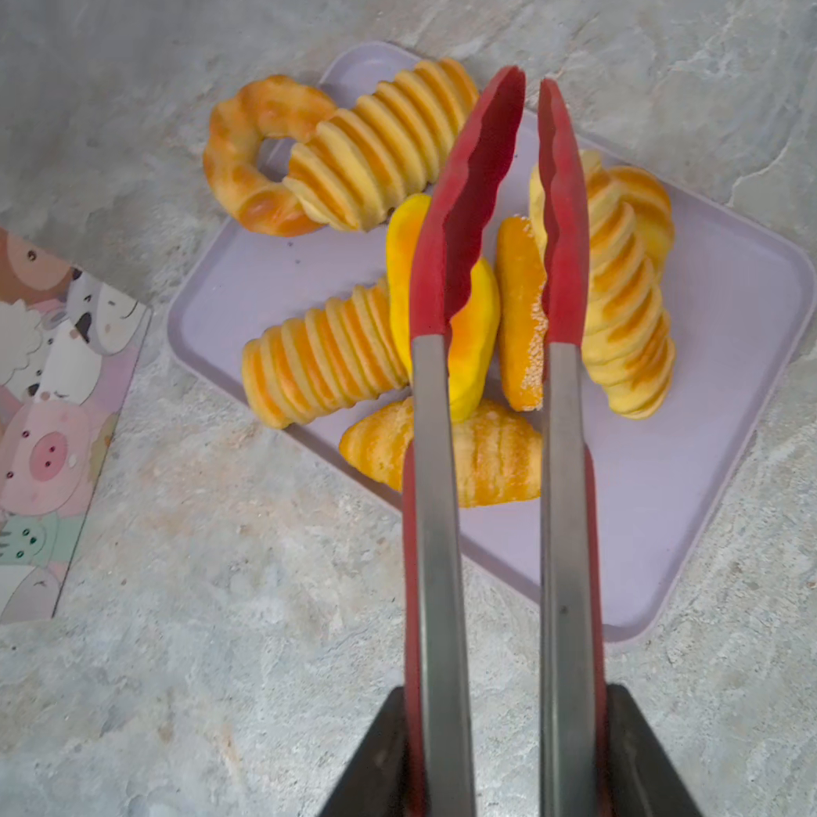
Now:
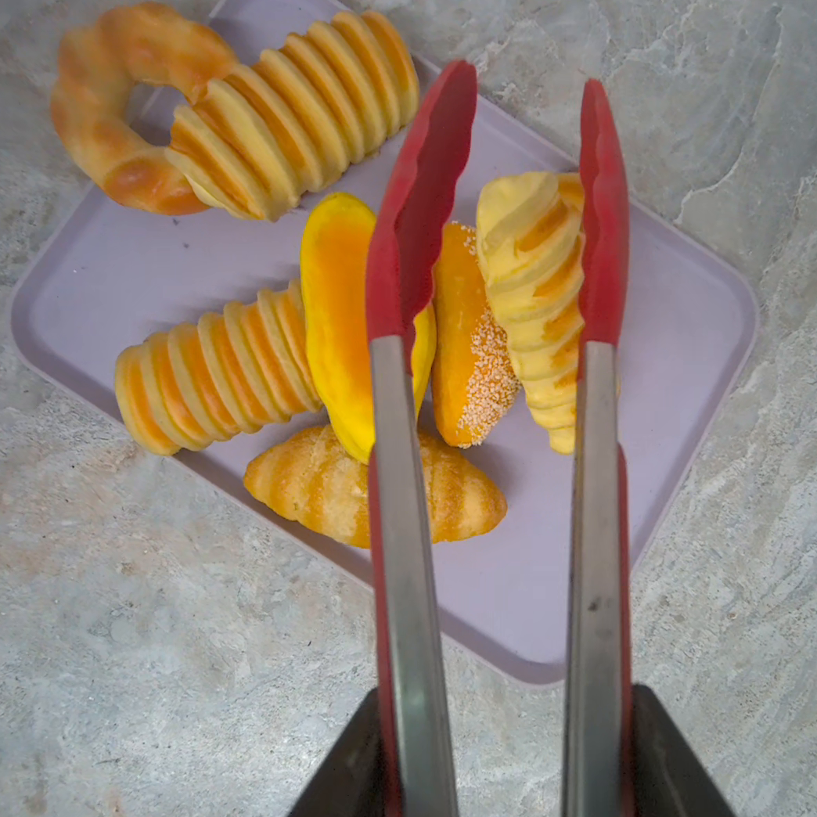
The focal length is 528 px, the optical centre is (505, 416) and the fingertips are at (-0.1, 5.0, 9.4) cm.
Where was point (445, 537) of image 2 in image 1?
[513, 495]
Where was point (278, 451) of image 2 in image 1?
[368, 419]
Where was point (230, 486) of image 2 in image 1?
[328, 455]
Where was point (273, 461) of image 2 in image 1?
[363, 427]
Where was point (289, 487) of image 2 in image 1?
[376, 448]
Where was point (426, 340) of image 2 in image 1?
[491, 313]
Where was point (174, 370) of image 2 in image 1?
[287, 353]
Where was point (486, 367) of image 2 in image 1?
[544, 330]
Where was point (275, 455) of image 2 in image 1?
[365, 423]
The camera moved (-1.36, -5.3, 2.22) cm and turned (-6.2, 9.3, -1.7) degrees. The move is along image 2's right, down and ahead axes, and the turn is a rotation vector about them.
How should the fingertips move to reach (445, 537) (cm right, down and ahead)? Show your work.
In image 1: (513, 495)
Lens distortion: small
Corrected for the turn = (513, 495) rotated by (6.2, -9.3, 1.7) degrees = (426, 437)
Disparity in y = 437 - 537 = -100 px
Pixels from centre = 437 - 416 = 21 px
Depth = (focal length · move down - pixels from centre · move ahead) / disparity = (528 · (-5.3) - 21 · 2.22) / (-100) = (-2798.4 - 46.62) / (-100) = -2845.02 / (-100) = 28.5 cm
Right of the camera ≈ -3.2 cm
Down from the camera ≈ 6.0 cm
From the fingertips = (right, down, depth) - fingertips = (-3.2, 6.0, 28.5) - (-0.1, 5.0, 9.4) = (-3.1, 1.0, 19.1) cm
Between the fingers? no
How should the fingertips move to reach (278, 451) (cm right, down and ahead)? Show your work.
In image 1: (368, 419)
Lens distortion: small
Corrected for the turn = (368, 419) rotated by (6.2, -9.3, 1.7) degrees = (271, 354)
Disparity in y = 354 - 451 = -97 px
Pixels from centre = 354 - 416 = -62 px
Depth = (focal length · move down - pixels from centre · move ahead) / disparity = (528 · (-5.3) - (-62) · 2.22) / (-97) = (-2798.4 - (-137.64)) / (-97) = -2660.76 / (-97) = 27.4 cm
Right of the camera ≈ -11.7 cm
Down from the camera ≈ 1.6 cm
From the fingertips = (right, down, depth) - fingertips = (-11.7, 1.6, 27.4) - (-0.1, 5.0, 9.4) = (-11.6, -3.4, 18.0) cm
Between the fingers? no
